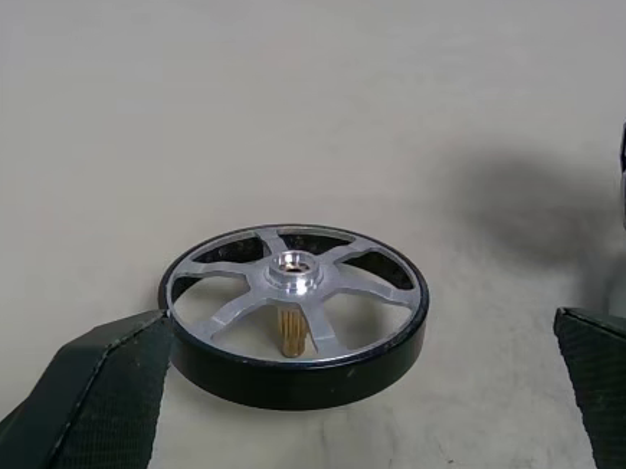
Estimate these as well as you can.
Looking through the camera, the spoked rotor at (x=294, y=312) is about 6.2 in away.
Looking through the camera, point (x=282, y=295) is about 6.2 in away.
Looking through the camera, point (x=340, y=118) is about 11.3 in away.
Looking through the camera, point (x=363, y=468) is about 6.0 in away.
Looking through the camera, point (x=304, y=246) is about 7.5 in away.
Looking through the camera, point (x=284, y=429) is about 6.1 in away.
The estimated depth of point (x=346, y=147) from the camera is 10.5 in.
